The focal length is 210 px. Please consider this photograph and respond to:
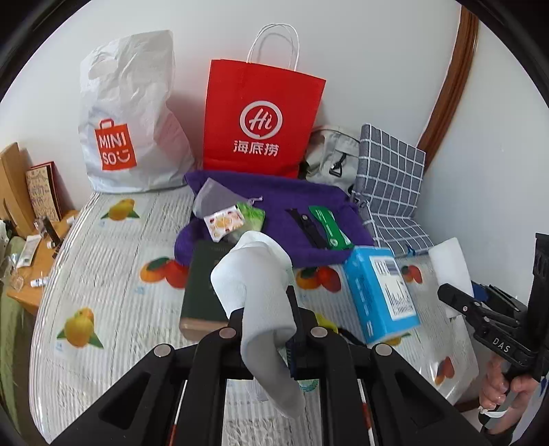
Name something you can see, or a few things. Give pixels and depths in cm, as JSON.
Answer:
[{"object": "dark green box", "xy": [202, 284], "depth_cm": 22.4}, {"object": "red paper bag", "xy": [260, 120], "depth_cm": 37.3}, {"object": "purple cloth", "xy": [292, 205], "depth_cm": 45.1}, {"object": "table", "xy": [102, 274], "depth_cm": 24.9}, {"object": "white glove", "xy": [254, 274], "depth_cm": 9.5}, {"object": "blue tissue box", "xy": [377, 292], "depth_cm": 27.7}]

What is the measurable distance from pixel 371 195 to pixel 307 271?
0.26 meters

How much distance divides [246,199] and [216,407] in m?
0.39

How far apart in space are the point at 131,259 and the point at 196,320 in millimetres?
177

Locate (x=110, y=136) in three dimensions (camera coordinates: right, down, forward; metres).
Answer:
(-0.274, -0.173, 0.250)

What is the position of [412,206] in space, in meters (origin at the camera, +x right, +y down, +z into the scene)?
(0.417, -0.095, 0.517)

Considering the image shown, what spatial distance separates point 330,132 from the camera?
43.7 cm

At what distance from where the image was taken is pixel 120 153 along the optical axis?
0.28m

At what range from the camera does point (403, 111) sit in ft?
1.60

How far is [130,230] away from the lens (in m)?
0.32

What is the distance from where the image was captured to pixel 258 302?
8.1 centimetres

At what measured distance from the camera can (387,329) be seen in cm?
23.9

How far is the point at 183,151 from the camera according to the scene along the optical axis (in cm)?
38.2

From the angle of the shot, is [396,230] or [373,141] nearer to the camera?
[373,141]

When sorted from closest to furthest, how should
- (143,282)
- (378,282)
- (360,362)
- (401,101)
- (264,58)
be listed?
(360,362) < (143,282) < (378,282) < (264,58) < (401,101)

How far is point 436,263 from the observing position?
165 mm

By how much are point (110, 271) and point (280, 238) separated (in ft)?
0.98

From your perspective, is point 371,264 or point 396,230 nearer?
point 371,264
